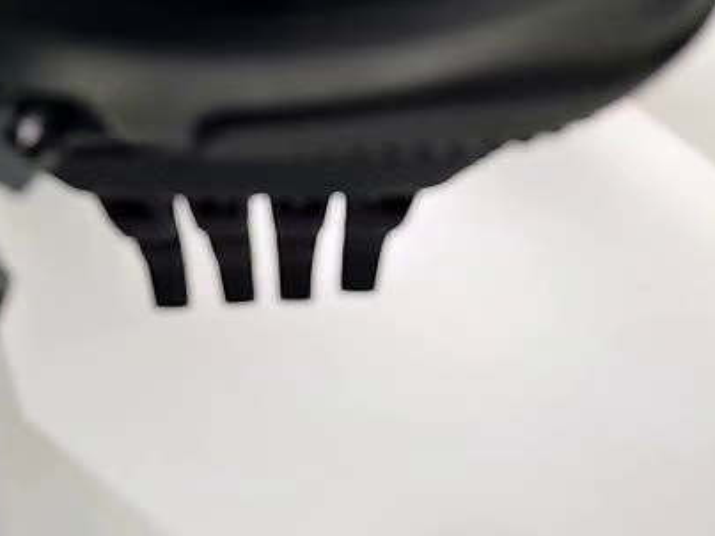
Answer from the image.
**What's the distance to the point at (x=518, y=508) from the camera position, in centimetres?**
Roughly 67cm from the viewpoint.

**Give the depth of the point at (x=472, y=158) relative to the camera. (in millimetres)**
Somewhere near 74mm.

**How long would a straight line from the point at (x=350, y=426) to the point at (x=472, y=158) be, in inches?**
That's roughly 25in.

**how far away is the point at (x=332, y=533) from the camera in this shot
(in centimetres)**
Its depth is about 62cm.

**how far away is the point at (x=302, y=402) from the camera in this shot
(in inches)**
Approximately 27in.

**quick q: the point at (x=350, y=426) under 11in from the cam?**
No

